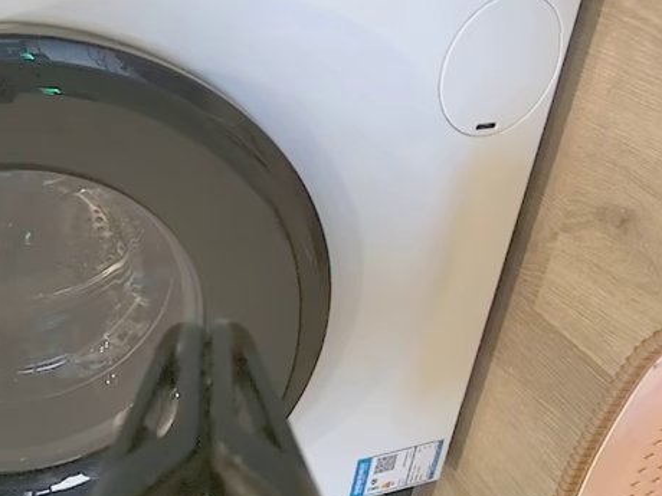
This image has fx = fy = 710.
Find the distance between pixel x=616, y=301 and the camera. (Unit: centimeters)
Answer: ~63.0 centimeters
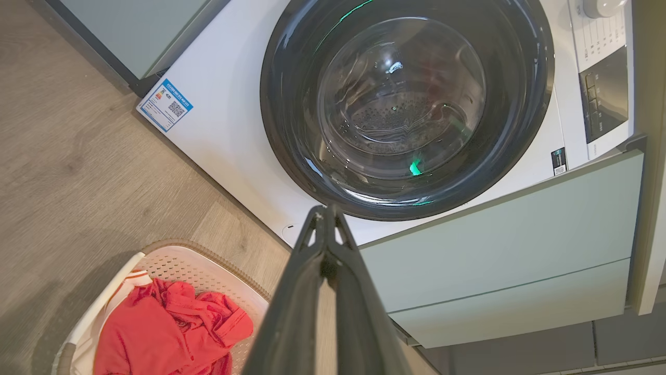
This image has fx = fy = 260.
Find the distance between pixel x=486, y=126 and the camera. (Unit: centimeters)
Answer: ~46.2 centimeters
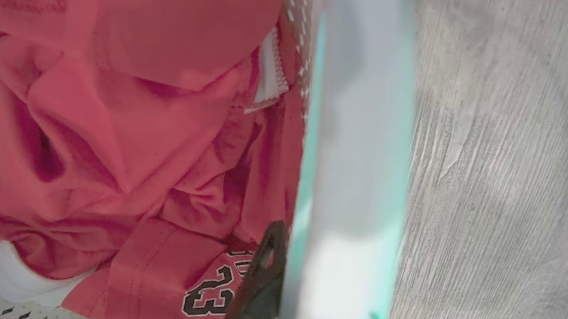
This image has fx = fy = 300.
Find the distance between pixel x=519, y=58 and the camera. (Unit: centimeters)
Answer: ~22.7 centimeters
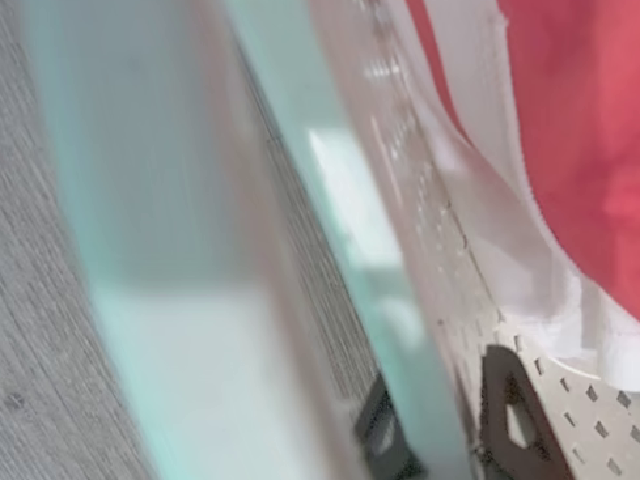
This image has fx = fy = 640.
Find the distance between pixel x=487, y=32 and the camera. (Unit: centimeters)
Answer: ~11.5 centimeters
